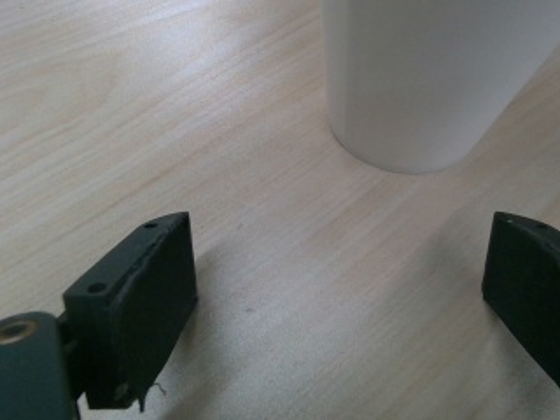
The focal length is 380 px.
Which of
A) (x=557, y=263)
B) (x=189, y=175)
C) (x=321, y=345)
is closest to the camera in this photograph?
(x=557, y=263)

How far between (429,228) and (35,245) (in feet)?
0.387

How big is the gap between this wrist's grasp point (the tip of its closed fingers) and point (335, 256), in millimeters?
6

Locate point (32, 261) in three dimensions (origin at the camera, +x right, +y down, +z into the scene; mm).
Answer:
(-72, 15, 115)

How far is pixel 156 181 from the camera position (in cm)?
12.6

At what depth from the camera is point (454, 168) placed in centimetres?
12.2

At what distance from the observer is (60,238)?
0.118 meters

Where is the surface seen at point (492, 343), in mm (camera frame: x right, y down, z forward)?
(56, 35, 96)

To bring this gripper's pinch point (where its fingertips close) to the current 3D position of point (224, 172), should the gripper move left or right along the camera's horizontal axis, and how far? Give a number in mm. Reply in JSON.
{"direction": "left", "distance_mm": 34}

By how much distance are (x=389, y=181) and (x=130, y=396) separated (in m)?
0.092

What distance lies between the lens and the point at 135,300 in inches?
2.57

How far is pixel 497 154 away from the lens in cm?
12.4

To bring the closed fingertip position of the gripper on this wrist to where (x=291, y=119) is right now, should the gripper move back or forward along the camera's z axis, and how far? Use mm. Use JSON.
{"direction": "forward", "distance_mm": 23}

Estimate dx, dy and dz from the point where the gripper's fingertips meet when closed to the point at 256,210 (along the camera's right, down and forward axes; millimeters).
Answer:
(-24, -7, 6)

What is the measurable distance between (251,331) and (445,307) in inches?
2.10

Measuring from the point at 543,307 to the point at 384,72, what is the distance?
61 mm

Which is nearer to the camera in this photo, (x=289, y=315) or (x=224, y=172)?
(x=289, y=315)

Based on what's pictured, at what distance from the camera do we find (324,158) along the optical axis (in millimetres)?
127

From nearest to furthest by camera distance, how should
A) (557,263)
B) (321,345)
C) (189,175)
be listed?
(557,263) < (321,345) < (189,175)

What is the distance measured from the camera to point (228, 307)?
105mm

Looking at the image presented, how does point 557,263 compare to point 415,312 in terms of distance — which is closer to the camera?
point 557,263

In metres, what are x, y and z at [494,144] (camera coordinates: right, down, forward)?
(0.074, -0.023, 0.126)

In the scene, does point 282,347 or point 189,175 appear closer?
point 282,347

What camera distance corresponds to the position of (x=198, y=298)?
0.107m

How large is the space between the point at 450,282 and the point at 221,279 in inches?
2.56

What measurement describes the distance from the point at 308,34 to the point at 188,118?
0.206 feet

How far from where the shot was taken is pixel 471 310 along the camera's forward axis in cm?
10.1
